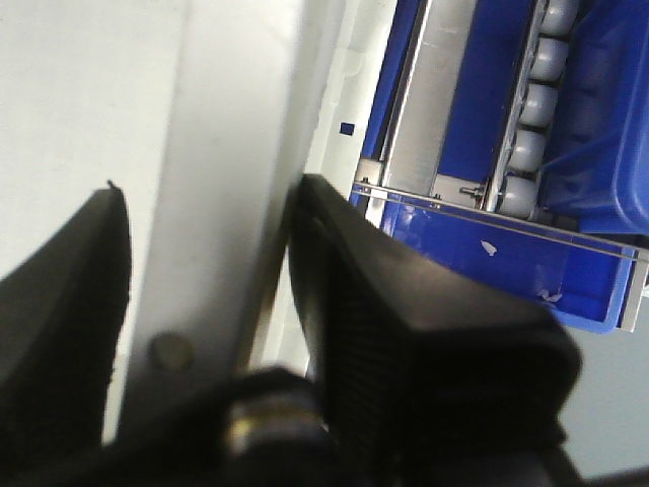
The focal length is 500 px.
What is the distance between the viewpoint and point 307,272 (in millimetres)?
108

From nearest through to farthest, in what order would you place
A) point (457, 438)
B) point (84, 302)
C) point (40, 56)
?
point (457, 438) < point (84, 302) < point (40, 56)

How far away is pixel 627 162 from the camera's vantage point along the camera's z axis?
24.5 cm

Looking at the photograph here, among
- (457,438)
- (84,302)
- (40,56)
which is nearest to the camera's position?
(457,438)

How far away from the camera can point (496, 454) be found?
0.199ft

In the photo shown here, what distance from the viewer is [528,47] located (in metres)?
0.371

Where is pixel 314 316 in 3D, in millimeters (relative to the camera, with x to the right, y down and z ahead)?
(-2, 19, 104)

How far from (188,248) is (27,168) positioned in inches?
10.32

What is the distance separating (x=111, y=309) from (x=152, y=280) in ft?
0.080

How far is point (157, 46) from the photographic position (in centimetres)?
29.6

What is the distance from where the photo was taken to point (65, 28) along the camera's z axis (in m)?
0.291

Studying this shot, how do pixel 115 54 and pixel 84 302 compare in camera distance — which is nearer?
pixel 84 302

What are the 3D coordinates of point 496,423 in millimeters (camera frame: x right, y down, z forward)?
(21, 23, 60)

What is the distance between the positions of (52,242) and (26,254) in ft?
0.824

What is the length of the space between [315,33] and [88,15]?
25.7cm

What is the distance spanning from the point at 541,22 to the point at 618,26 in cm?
7.4

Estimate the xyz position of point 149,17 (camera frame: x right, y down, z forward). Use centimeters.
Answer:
(-10.1, -12.2, 29.5)

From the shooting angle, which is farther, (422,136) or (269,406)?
(422,136)

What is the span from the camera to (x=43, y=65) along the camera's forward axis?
0.955 ft

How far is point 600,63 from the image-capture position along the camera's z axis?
31.6 centimetres

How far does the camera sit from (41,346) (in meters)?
0.064

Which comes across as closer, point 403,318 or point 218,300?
point 403,318

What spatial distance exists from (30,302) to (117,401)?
29mm
